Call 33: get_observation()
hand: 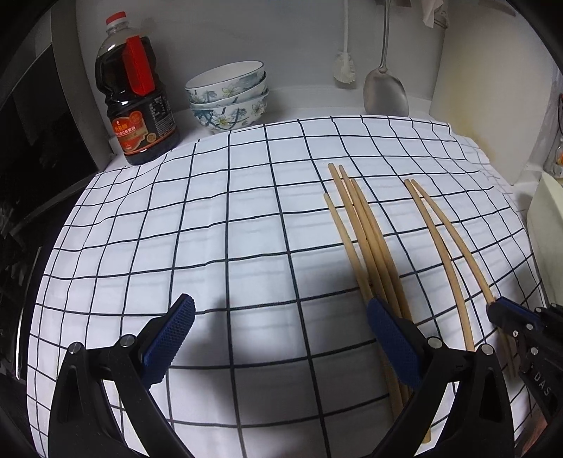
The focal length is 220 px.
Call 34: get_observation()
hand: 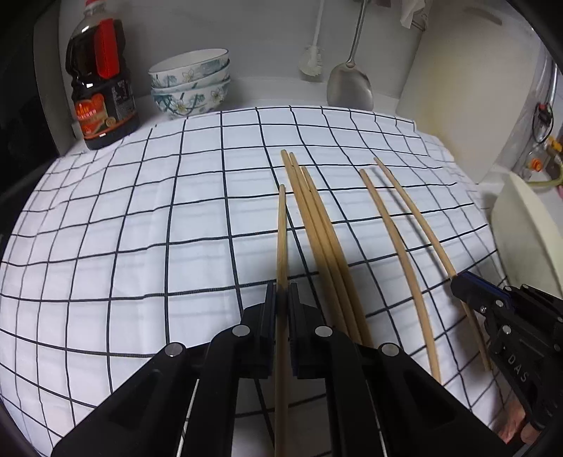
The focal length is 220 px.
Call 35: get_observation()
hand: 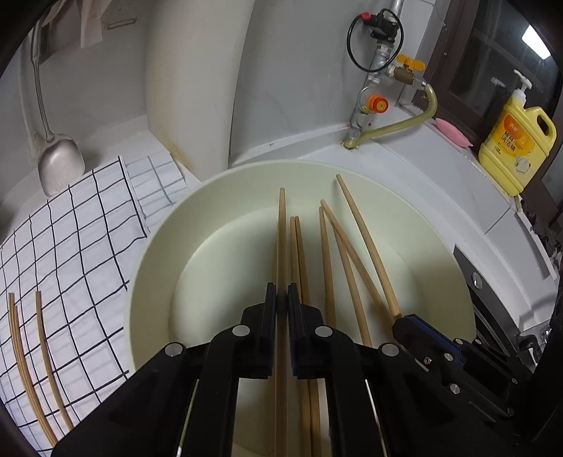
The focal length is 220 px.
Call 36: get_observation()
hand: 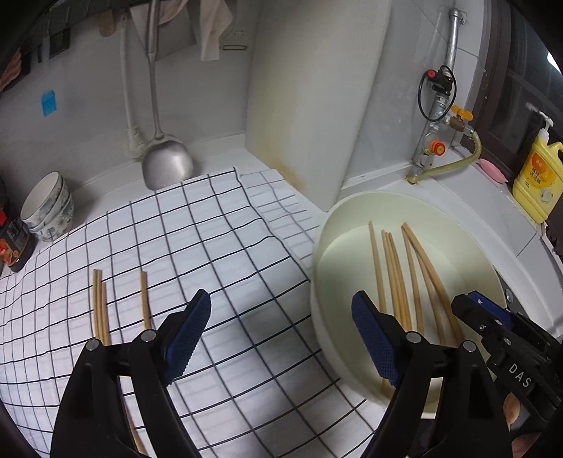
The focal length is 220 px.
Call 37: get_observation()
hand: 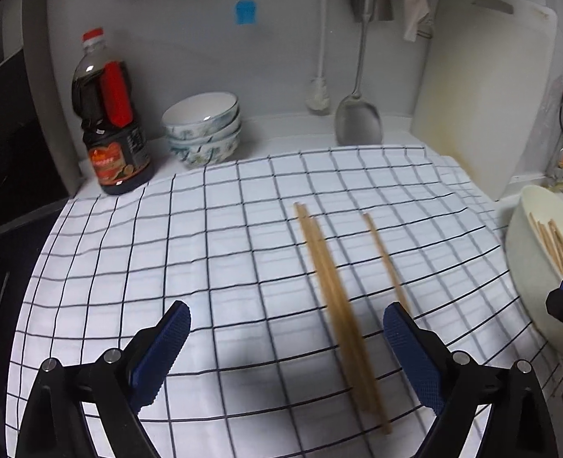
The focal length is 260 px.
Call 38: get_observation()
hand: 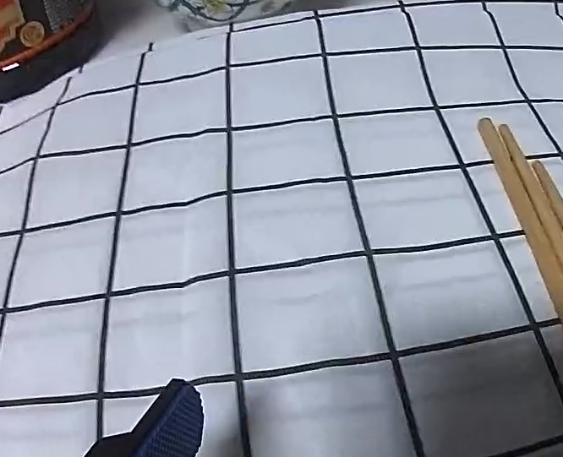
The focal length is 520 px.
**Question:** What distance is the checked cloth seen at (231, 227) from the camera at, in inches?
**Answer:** ~7.6 inches.

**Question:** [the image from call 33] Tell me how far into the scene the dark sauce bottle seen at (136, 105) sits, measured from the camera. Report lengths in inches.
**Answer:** ~8.0 inches.

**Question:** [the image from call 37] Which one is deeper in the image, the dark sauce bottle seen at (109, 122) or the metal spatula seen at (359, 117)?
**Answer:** The metal spatula.

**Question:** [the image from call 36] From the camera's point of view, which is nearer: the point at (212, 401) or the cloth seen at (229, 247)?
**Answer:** The point at (212, 401).

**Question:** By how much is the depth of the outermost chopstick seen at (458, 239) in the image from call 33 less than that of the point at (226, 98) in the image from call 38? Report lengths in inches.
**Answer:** 3.1 inches.

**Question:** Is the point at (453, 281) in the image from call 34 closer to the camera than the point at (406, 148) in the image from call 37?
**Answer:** Yes.

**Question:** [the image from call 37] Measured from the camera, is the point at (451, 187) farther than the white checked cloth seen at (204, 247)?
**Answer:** Yes.

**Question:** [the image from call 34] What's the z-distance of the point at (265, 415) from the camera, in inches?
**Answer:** ~3.3 inches.

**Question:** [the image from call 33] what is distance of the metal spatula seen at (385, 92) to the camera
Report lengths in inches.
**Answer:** ~10.4 inches.

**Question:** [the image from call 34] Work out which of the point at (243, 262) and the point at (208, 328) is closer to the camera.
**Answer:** The point at (208, 328).

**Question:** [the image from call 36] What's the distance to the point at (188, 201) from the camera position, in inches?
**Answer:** ~12.5 inches.

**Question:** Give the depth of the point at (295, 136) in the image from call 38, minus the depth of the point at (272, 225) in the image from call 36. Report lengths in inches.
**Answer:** -3.6 inches.

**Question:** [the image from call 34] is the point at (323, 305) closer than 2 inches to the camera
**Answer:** No.

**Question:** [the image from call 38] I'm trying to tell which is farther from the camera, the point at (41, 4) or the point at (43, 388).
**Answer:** The point at (41, 4).

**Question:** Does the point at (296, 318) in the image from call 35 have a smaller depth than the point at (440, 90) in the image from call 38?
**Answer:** Yes.

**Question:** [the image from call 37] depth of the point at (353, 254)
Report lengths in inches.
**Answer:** ~10.3 inches.

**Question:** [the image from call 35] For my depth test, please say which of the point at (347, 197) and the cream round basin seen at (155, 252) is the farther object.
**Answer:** The point at (347, 197).

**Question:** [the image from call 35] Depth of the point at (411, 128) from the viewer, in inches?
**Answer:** ~13.2 inches.

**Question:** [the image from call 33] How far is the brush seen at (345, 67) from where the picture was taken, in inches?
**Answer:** ~11.4 inches.

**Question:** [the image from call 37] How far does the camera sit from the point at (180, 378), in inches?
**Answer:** ~6.5 inches.

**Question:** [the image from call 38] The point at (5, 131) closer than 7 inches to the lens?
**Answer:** No.

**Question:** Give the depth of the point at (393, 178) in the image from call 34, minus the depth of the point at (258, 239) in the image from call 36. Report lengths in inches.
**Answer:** -2.9 inches.

